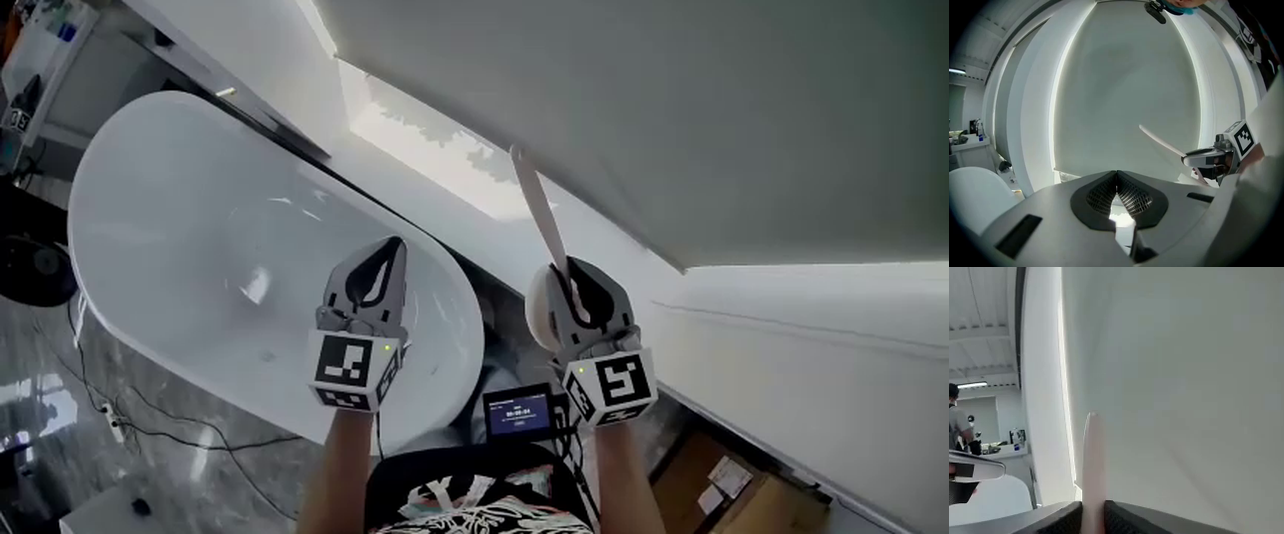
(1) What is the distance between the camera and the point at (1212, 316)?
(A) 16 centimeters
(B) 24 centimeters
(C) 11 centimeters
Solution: A
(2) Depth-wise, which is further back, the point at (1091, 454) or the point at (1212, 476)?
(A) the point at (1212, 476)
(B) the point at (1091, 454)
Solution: A
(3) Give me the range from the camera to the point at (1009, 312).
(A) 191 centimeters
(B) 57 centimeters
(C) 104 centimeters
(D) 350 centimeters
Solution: A
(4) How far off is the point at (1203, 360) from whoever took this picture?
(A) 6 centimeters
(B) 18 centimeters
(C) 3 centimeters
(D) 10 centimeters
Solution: B
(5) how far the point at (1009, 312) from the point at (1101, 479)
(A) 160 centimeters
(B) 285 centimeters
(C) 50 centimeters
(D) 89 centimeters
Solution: B
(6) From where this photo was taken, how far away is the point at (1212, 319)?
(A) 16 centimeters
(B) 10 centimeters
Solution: A
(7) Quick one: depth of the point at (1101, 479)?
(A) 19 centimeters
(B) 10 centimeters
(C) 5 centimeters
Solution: B
